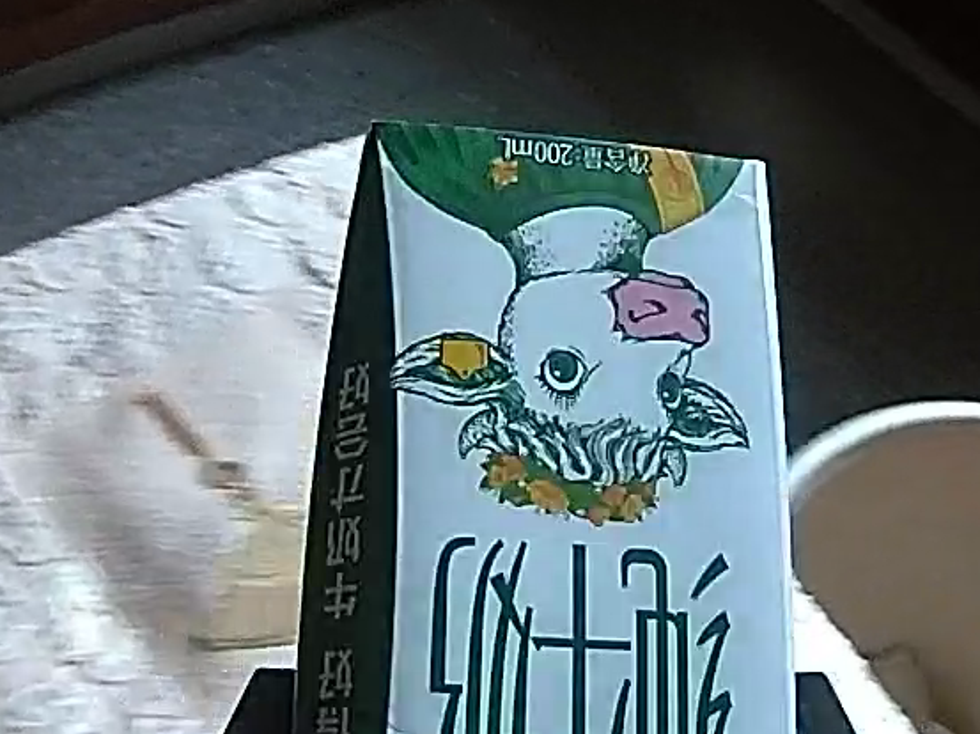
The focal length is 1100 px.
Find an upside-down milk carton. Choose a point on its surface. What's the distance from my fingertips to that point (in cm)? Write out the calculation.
Where the fingertips would meet: at (542, 725), depth ~ 13.1 cm
Upside-down milk carton: at (553, 667), depth ~ 10.2 cm
Forward = object depth - fingertip depth = 10.2 - 13.1 = -2.9 cm
Right of the fingertips ~ 0.1 cm
Down from the fingertips ~ -1.3 cm
Distance = sqrt(forward**2 + right**2 + down**2) = sqrt((-2.9)**2 + 0.1**2 + (-1.3)**2) = 3.2 cm
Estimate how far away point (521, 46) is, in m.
1.390
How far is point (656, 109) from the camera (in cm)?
133.4
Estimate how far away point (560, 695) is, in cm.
10.1
